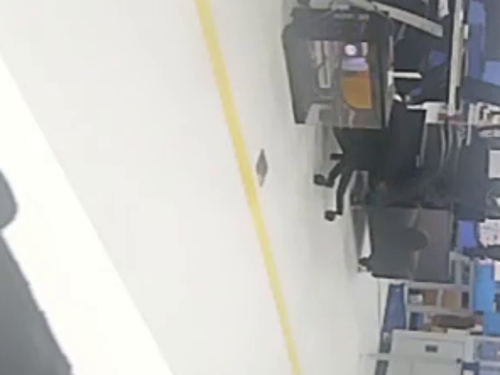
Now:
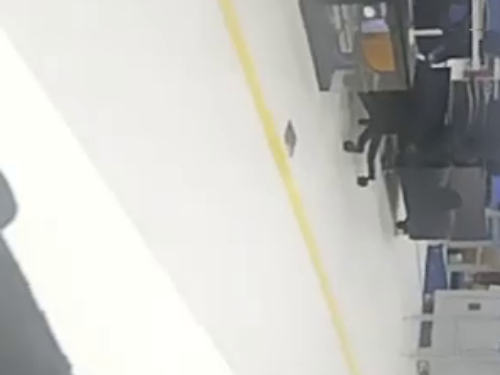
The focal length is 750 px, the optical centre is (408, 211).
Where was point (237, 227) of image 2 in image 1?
[200, 252]
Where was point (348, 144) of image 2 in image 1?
[319, 178]
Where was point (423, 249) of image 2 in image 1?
[384, 287]
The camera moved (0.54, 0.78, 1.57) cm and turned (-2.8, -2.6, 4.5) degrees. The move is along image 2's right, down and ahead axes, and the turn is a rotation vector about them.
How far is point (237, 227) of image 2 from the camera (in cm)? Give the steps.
Match in image 1: (200, 252)
Lens distortion: small
Without the rotation = (200, 252) rotated by (2.8, 2.6, -4.5) degrees = (239, 230)
Disparity in y = 230 - 227 = 3 px, too small to triangulate
Estimated depth ≈ 245.2 cm
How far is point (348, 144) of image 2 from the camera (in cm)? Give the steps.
Match in image 1: (319, 178)
Lens distortion: small
Without the rotation = (319, 178) rotated by (2.8, 2.6, -4.5) degrees = (349, 147)
Disparity in y = 147 - 144 = 3 px, too small to triangulate
Estimated depth ≈ 386.8 cm
